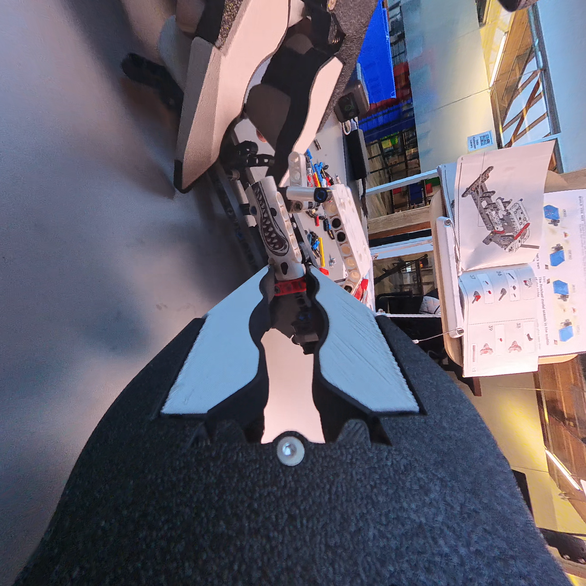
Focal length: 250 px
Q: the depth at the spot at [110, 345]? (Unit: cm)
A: About 10.4 centimeters
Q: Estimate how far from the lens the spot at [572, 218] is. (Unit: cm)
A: About 42.9 centimeters
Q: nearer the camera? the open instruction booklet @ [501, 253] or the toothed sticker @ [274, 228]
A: The toothed sticker
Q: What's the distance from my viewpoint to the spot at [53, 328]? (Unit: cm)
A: About 8.9 centimeters
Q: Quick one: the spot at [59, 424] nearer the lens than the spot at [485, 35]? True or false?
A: True
